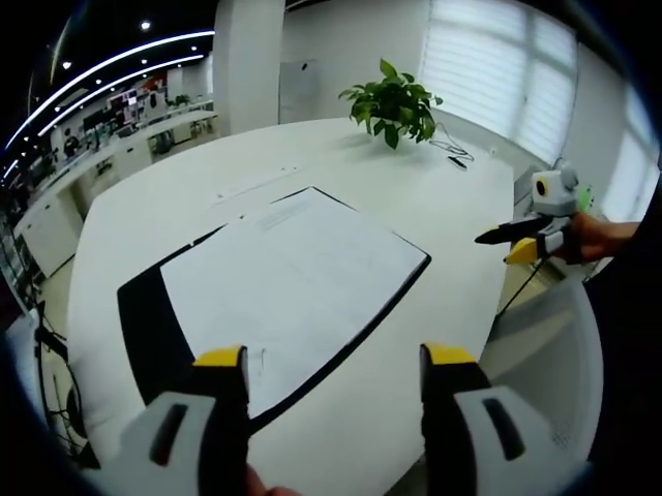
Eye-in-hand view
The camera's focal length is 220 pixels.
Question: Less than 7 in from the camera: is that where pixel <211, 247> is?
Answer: no

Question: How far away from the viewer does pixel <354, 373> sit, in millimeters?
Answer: The depth is 219 mm.

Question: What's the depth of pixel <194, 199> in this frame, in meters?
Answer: About 0.451 m from the camera.

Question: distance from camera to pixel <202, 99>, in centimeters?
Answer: Close to 378.9 cm.

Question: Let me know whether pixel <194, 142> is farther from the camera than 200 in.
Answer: no

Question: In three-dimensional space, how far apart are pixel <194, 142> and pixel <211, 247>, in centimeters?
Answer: I get 442.3 cm.

